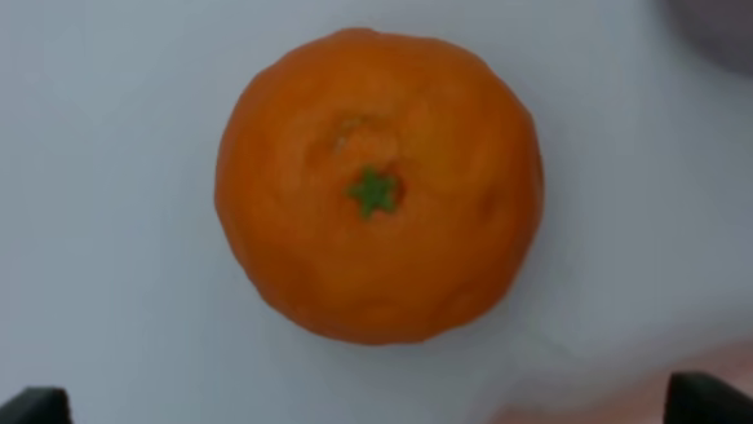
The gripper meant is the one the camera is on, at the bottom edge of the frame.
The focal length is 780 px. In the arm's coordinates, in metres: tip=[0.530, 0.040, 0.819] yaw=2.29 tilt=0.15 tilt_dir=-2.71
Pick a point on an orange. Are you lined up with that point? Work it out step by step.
Orange: pixel (379, 184)
Spot straight below the gripper: (354, 334)
Error right in the image ≈ 0.004 m
Error up in the image ≈ 0.031 m
Image right, in the arm's axes = (cos(yaw), sin(yaw)) = (cos(2.29), sin(2.29)) = (-0.659, 0.752)
Image up, in the arm's axes = (-sin(yaw), cos(yaw)) = (-0.752, -0.659)
Move = error right × image right + error up × image up = 0.004 × (-0.659, 0.752) + 0.031 × (-0.752, -0.659) = (-0.026, -0.017) m
Goal = tip + move = (0.530, 0.040) + (-0.026, -0.017) = (0.504, 0.023) m
Distance to move = √((-0.026)² + (-0.017)²) = 0.031 m
Lined up (within 0.02 m)? 0.031 ≥ 0.02, so no
